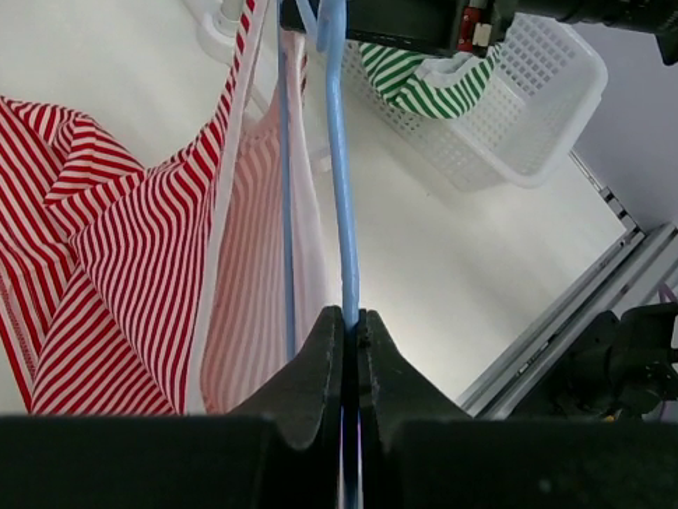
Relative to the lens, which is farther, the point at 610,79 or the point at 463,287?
the point at 610,79

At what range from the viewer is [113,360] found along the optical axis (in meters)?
0.430

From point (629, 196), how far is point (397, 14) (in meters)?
0.670

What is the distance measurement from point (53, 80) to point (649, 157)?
0.733 meters

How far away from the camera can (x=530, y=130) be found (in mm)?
667

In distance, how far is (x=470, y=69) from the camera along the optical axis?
52.4cm

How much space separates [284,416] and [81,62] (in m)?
0.551

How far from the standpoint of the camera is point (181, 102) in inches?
21.67

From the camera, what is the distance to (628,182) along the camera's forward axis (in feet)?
2.545

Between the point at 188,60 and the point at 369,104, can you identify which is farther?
the point at 369,104

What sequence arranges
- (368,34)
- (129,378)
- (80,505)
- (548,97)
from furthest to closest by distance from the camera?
1. (548,97)
2. (129,378)
3. (368,34)
4. (80,505)

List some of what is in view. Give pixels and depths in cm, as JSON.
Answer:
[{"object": "green striped garment", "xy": [424, 76], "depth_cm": 48.0}]

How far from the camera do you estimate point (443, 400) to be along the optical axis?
0.085 metres

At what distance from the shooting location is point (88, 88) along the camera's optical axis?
52.2cm

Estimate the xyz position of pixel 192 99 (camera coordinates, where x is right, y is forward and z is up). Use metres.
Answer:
(-0.148, 0.556, 0.156)

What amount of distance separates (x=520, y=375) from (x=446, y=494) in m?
0.590

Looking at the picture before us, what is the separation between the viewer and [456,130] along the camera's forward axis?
1.721 ft

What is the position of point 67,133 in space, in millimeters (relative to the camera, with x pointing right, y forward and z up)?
(-230, 470, 103)
